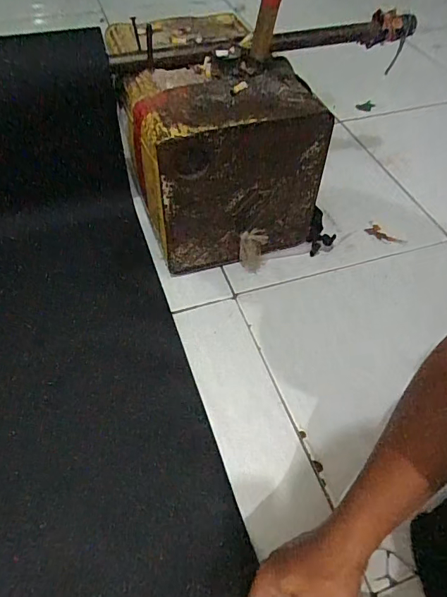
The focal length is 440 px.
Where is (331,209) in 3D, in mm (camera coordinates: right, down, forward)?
(192, -157, 780)

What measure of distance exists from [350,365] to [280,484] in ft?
0.630

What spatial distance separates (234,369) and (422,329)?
0.913ft

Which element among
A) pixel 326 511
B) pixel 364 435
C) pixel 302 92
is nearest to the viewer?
pixel 326 511

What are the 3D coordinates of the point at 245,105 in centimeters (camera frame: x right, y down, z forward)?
(2.9, -25.6, 58.5)

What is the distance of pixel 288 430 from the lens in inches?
21.07

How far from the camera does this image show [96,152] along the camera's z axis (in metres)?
0.697

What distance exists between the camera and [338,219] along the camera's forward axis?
77.0cm

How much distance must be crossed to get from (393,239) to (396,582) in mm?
513

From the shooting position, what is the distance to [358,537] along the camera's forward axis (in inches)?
14.64

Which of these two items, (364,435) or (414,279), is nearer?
(364,435)

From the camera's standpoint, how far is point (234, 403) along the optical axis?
0.558m

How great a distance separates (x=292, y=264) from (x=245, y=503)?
372mm

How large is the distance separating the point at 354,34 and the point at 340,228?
303 mm

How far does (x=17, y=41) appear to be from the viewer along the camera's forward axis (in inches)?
22.40

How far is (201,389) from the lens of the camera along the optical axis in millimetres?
568

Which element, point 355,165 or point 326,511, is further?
point 355,165

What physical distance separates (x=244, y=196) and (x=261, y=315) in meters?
0.173

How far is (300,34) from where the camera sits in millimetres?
670

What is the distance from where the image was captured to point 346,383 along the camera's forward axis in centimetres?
58.2

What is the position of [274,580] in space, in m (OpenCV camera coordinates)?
(0.043, 0.240, 0.374)

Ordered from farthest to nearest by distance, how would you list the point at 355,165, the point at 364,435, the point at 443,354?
the point at 355,165 > the point at 364,435 > the point at 443,354

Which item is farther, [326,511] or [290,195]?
[290,195]
